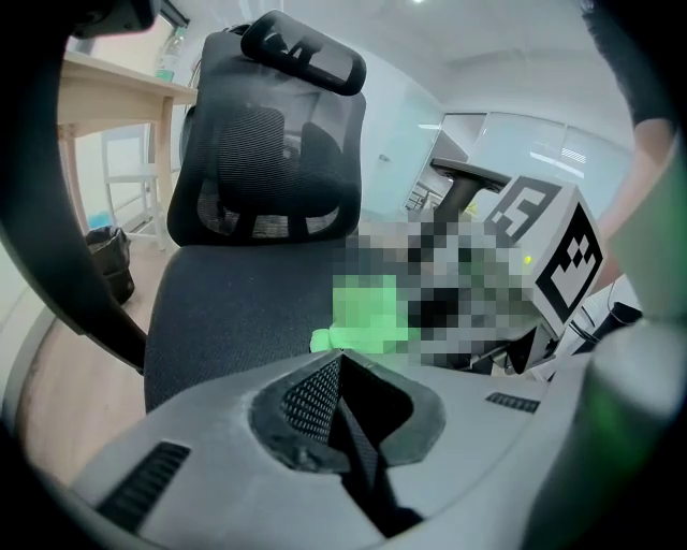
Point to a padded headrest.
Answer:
[303, 54]

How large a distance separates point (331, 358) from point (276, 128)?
1.358 ft

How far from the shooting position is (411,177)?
253.5 cm

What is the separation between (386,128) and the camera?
196.6 centimetres

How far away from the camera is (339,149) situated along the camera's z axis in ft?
1.17

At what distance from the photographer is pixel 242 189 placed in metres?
0.29

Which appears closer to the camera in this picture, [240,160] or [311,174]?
[240,160]

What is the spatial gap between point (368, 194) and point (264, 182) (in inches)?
107.32

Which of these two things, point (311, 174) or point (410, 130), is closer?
point (311, 174)

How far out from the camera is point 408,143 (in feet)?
7.04

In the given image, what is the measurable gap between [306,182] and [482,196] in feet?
8.29

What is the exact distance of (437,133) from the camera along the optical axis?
2.04 m

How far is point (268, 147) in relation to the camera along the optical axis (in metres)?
0.27

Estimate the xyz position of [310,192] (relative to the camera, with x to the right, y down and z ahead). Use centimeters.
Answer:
(-8.2, -19.9, 37.6)

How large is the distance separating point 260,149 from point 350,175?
0.793ft

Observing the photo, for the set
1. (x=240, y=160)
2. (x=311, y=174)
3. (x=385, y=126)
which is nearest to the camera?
(x=240, y=160)

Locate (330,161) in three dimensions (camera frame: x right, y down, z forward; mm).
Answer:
(-34, -278, 359)

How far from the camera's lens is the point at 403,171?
8.041ft
